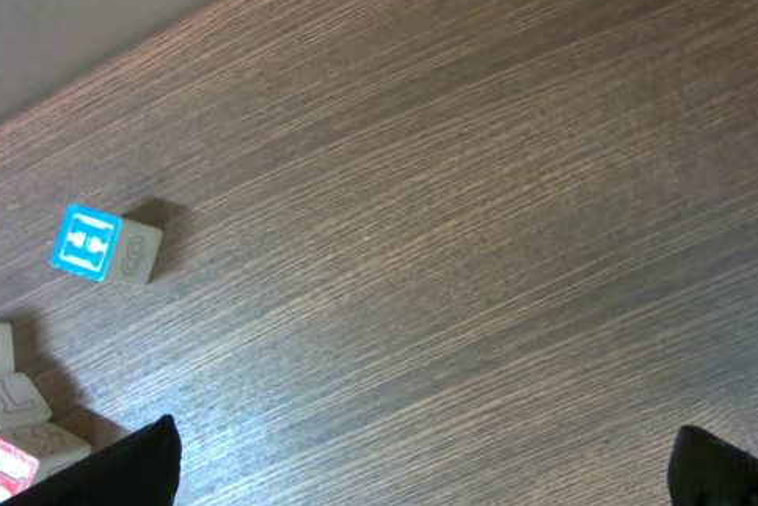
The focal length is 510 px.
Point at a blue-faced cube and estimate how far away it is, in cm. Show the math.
Pixel: (107, 245)
Opposite edges: (96, 279), (116, 216)
Apparent span = √((116 - 96)² + (279 - 216)²) = 66 px
Actual span ≈ 3.0 cm
Distance from the camera = focal length × actual span / apparent span = 510 × 3.0 / 66 = 23.2 cm
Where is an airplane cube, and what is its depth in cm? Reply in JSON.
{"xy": [16, 406], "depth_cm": 24.1}
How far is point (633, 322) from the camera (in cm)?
22.0
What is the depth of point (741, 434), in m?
0.208
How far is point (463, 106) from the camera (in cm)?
24.2
